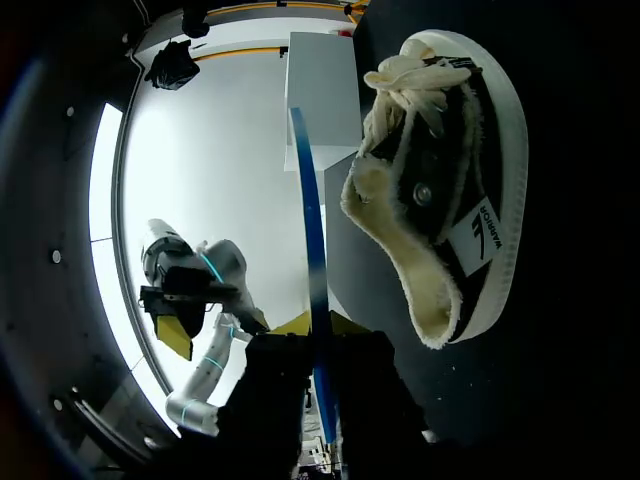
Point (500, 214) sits 85 millimeters from the camera.
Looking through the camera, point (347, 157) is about 456 millimeters away.
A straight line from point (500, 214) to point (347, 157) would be 410 millimeters long.
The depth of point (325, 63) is 316 millimeters.
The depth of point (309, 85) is 321 millimeters.
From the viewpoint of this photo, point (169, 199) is 1307 millimeters away.
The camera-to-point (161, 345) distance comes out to 1290 millimeters.
